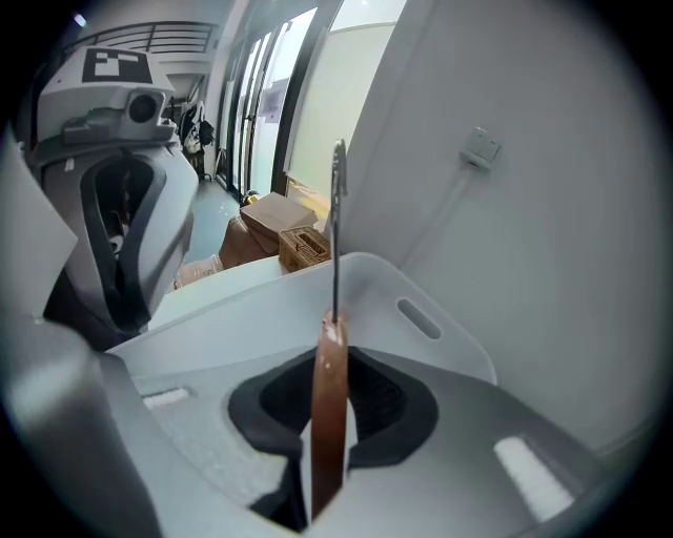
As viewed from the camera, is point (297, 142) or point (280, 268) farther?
point (297, 142)

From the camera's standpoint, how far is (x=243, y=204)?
3.322ft

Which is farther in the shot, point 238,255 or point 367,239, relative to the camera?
point 238,255

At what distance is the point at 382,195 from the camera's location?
0.475 m

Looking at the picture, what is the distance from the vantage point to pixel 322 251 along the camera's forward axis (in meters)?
0.450

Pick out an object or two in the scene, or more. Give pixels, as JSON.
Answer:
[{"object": "smooth brown wooden hanger", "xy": [329, 367]}]

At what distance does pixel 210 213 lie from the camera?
1693 mm

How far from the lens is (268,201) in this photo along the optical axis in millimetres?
635

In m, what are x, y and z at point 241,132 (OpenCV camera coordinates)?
(-1.125, -1.584, 1.354)

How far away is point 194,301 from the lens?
0.320 meters

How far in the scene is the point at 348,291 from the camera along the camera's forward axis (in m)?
0.243

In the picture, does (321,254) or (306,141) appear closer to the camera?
(321,254)

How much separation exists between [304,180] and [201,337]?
1288mm

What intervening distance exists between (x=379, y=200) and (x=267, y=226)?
407 millimetres

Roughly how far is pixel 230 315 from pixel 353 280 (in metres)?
0.169

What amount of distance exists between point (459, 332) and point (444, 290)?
1.029 feet

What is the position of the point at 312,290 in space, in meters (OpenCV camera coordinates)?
(-0.030, 0.028, 0.191)

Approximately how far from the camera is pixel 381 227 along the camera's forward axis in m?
0.521
